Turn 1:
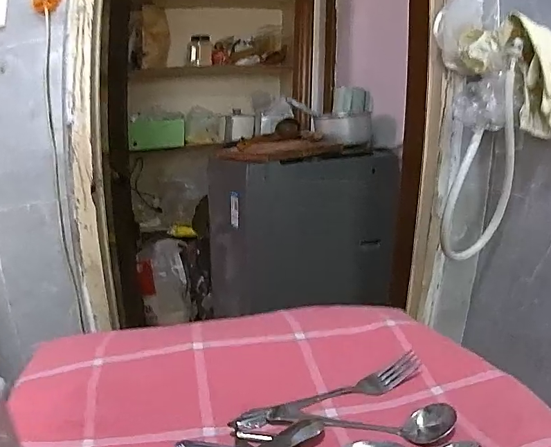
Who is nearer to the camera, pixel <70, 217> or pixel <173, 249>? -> Pixel <70, 217>
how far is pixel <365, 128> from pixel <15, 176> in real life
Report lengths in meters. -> Around 1.04 metres
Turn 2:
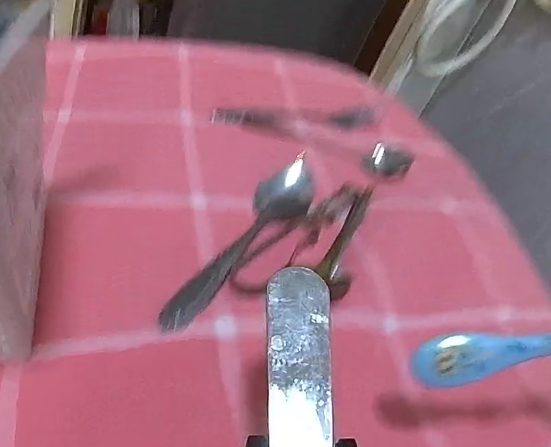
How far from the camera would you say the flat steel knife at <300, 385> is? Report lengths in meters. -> Around 0.11 metres
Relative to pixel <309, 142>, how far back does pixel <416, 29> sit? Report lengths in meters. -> Around 0.49 metres
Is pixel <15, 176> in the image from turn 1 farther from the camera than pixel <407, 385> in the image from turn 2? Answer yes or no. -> Yes
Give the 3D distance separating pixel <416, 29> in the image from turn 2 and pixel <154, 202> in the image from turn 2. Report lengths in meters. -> Around 0.84 metres
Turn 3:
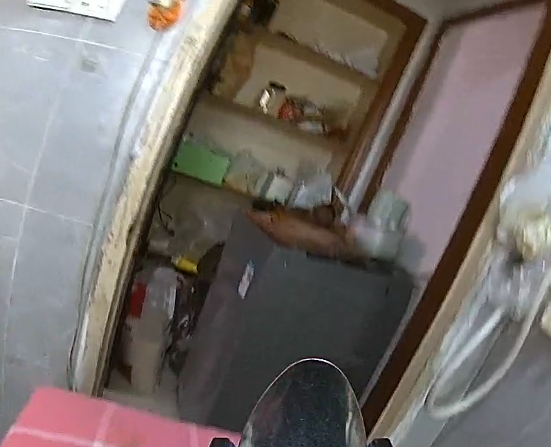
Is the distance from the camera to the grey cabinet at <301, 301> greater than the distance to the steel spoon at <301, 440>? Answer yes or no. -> Yes
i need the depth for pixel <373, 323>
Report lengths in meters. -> Around 1.26 metres
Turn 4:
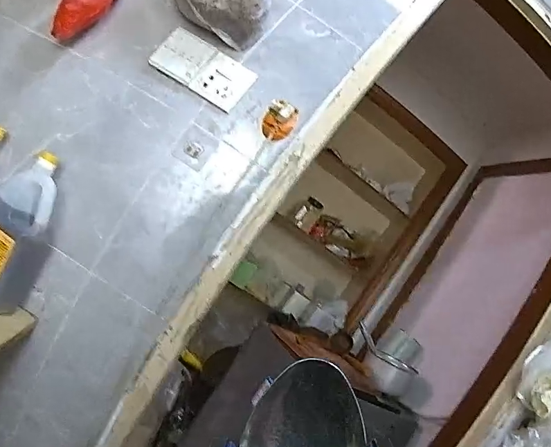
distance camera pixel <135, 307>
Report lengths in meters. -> Around 0.67 metres
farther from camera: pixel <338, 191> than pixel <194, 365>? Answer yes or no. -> Yes
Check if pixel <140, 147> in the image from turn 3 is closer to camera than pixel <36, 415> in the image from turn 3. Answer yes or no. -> No
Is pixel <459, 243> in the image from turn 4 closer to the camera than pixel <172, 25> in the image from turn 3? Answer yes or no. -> No
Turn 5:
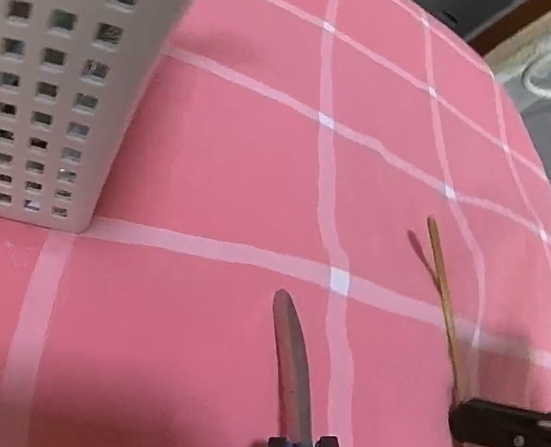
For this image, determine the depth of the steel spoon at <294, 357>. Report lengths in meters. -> Around 0.13 metres
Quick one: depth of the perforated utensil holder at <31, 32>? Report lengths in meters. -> Around 0.07 metres
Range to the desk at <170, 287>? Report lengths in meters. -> Around 0.13 metres
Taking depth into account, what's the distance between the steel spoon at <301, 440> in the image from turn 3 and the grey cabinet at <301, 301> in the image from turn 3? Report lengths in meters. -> Around 1.10 metres
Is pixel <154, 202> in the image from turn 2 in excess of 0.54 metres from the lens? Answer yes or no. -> No
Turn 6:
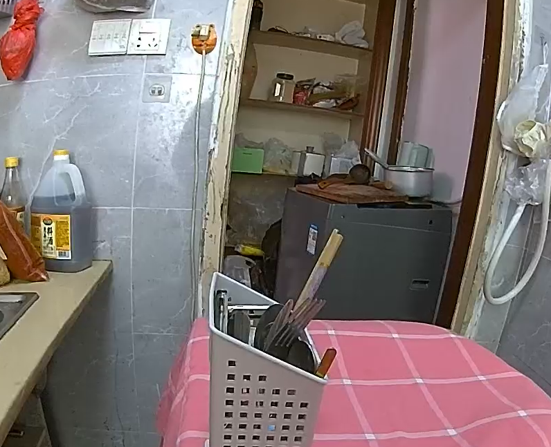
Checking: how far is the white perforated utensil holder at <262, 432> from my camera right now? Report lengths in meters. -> Around 0.25 metres
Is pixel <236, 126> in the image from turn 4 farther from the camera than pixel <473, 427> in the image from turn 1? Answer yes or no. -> Yes
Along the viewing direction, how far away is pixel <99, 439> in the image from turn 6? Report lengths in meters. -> Around 0.97 metres
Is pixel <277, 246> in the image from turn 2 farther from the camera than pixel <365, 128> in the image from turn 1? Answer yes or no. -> No
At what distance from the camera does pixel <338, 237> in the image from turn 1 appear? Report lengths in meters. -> Around 1.26 metres
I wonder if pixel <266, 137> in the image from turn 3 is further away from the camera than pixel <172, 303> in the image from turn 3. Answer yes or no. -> Yes
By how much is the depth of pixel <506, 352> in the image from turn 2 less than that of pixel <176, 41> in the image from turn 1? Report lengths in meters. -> 1.78 metres
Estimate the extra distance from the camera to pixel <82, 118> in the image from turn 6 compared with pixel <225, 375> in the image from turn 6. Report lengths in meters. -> Around 0.61 metres
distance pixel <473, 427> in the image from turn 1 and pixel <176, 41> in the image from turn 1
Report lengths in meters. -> Around 2.07 metres
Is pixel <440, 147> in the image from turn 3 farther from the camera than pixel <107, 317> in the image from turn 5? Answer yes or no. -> Yes
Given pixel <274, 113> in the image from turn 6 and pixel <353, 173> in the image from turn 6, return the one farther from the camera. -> Pixel <274, 113> in the image from turn 6
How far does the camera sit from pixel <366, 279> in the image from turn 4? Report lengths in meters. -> Around 2.10 metres
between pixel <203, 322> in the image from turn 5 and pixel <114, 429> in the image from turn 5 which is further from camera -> Pixel <203, 322> in the image from turn 5
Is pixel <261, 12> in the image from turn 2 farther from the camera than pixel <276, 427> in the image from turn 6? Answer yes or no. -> Yes
